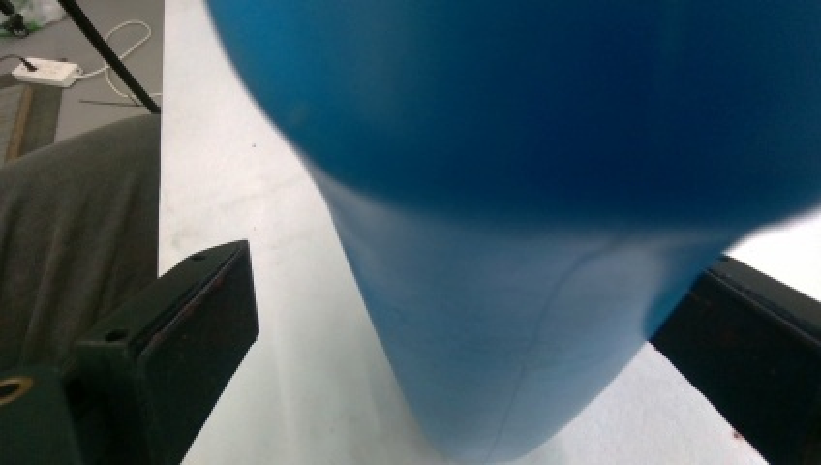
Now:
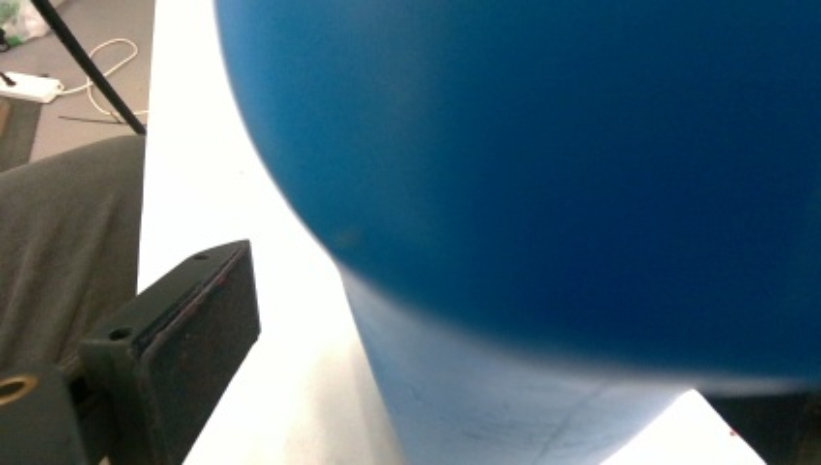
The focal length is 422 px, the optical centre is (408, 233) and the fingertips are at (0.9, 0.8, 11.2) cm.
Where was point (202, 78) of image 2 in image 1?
[212, 55]
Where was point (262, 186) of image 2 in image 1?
[273, 159]
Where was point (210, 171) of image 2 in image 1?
[223, 146]
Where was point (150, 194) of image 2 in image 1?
[166, 176]
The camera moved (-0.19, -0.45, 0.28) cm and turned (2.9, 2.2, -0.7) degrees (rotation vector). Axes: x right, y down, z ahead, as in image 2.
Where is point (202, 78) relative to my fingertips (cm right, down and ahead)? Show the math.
Same point in image 1: (212, 55)
Lens distortion: small
With the camera's turn undone = (212, 55) rotated by (-2.9, -2.2, 0.7) degrees = (198, 74)
Shift in x = 198 - 202 = -4 px, too small to triangulate
Depth by eye ≈ 28.6 cm
Right of the camera ≈ -14.1 cm
Down from the camera ≈ -10.6 cm
From the fingertips = (right, down, depth) - fingertips = (-14.1, -10.6, 28.6) - (0.9, 0.8, 11.2) = (-15.0, -11.4, 17.4) cm
Would the fingertips close on that exact spot? no
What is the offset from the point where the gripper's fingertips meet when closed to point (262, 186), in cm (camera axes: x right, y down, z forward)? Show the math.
Same point in image 1: (273, 159)
Lens distortion: small
With the camera's turn undone = (273, 159) rotated by (-2.9, -2.2, 0.7) degrees = (257, 178)
Shift in y = 178 - 186 = -8 px, too small to triangulate
Depth by eye ≈ 22.8 cm
Right of the camera = (x - centre x) × depth / focal length = (262 - 408) × 22.8 / 422 = -7.9 cm
Down from the camera = (y - centre y) × depth / focal length = (186 - 233) × 22.8 / 422 = -2.5 cm
From the fingertips = (right, down, depth) - fingertips = (-7.9, -2.5, 22.8) - (0.9, 0.8, 11.2) = (-8.8, -3.3, 11.6) cm
Would the fingertips close on that exact spot? no
